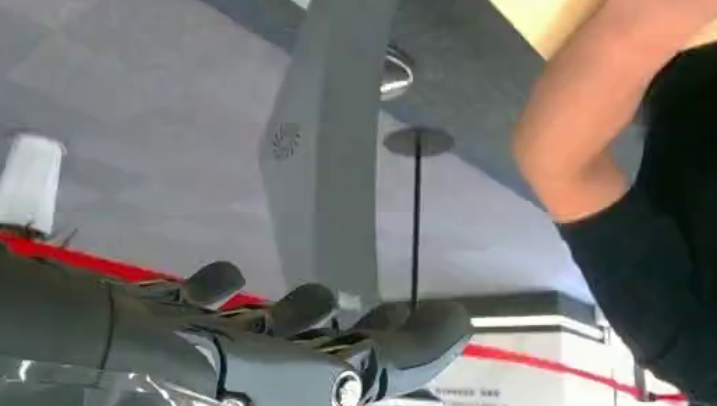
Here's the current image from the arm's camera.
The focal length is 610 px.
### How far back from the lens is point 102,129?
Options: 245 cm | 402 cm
245 cm

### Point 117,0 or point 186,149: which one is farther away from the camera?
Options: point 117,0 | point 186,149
point 186,149

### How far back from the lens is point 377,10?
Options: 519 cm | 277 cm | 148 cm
148 cm

